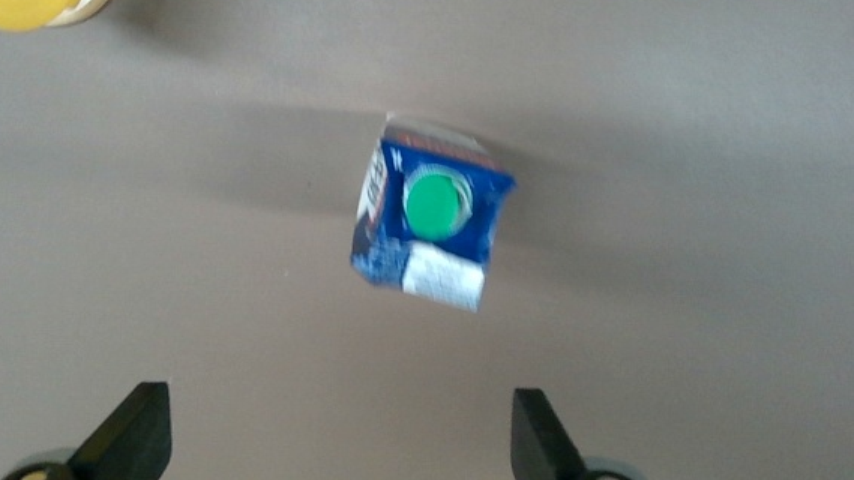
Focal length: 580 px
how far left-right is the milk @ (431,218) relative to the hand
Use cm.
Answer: right: 3.6 cm
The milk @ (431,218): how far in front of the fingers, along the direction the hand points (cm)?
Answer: 12.2 cm
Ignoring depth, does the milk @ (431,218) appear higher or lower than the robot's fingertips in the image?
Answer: higher
